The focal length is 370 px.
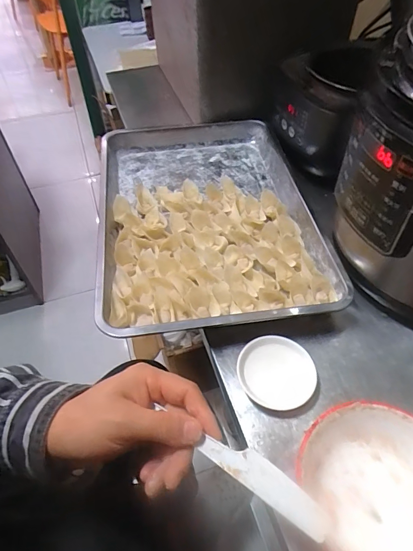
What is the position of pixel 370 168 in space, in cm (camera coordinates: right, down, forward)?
(17.8, -11.6, 39.9)

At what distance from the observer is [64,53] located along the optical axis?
77.28 inches

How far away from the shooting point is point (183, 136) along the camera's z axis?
0.750 metres

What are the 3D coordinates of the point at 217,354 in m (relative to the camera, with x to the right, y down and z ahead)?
(0.015, 0.104, 0.485)

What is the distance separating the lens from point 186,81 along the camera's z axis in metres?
1.039

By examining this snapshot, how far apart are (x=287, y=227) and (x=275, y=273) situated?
0.086 m

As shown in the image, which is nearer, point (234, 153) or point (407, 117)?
point (407, 117)

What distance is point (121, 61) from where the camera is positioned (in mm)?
1236

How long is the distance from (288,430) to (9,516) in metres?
0.346

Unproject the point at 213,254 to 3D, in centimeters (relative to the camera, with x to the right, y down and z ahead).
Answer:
(1.0, -3.2, 55.0)

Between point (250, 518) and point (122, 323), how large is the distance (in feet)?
2.076

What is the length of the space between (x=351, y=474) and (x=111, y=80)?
1258 mm

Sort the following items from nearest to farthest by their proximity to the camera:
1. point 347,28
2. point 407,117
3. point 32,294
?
point 407,117, point 347,28, point 32,294

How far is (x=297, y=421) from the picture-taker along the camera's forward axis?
1.384 feet

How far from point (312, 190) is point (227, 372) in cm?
39.9

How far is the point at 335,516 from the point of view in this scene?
359 millimetres

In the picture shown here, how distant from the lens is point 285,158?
2.339 ft

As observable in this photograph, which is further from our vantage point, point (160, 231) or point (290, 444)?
point (160, 231)

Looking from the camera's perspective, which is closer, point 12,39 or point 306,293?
point 306,293

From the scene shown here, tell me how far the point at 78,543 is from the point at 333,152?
0.660 metres

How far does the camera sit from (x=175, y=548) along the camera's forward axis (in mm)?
435

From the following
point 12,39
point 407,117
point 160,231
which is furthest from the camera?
point 12,39

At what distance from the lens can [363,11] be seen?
2.269 feet
